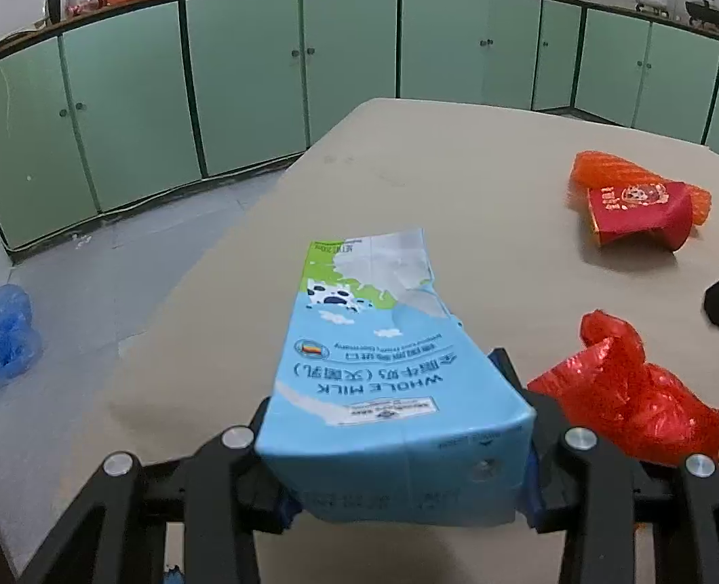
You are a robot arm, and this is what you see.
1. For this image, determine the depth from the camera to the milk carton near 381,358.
around 4in
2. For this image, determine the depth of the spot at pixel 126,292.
around 43in
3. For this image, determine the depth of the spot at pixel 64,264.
around 48in
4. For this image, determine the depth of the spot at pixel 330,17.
around 52in
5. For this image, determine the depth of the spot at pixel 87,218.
around 52in
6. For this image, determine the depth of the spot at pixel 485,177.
around 14in
